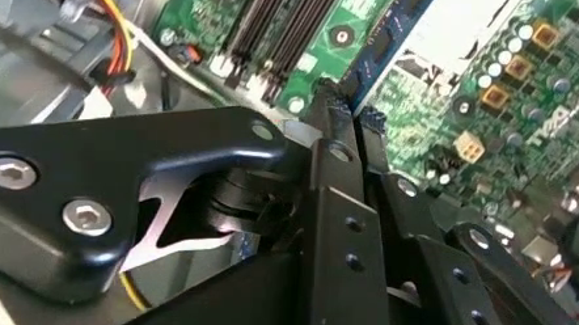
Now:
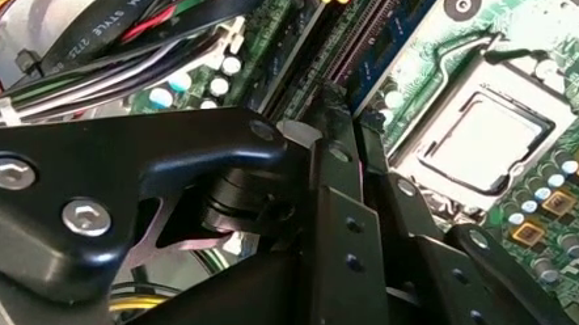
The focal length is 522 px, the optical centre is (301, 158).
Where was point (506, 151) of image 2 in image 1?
[475, 20]
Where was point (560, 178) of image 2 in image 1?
[518, 43]
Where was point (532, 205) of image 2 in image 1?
[497, 68]
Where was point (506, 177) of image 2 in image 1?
[475, 42]
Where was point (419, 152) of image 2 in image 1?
hidden
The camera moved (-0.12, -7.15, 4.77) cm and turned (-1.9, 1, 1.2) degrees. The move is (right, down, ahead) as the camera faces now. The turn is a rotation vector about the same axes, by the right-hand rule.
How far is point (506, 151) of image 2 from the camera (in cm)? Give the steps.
Match in image 1: (475, 20)
Lens distortion: small
Corrected for the turn = (475, 20) rotated by (1.9, -1, -1.2) degrees = (463, -1)
Disparity in y = -1 - 151 = -152 px
Pixels from centre = -1 - 158 = -159 px
Depth = (focal length × move down - pixels from centre × move ahead) / disparity = (522 × (-7.15) - (-159) × 4.77) / (-152) = (-3732.3 - (-758.43)) / (-152) = -2973.87 / (-152) = 19.6 cm
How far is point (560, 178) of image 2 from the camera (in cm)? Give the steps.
Match in image 1: (518, 43)
Lens distortion: small
Corrected for the turn = (518, 43) rotated by (1.9, -1, -1.2) degrees = (506, 21)
Disparity in y = 21 - 178 = -157 px
Pixels from centre = 21 - 158 = -137 px
Depth = (focal length × move down - pixels from centre × move ahead) / disparity = (522 × (-7.15) - (-137) × 4.77) / (-157) = (-3732.3 - (-653.49)) / (-157) = -3078.81 / (-157) = 19.6 cm
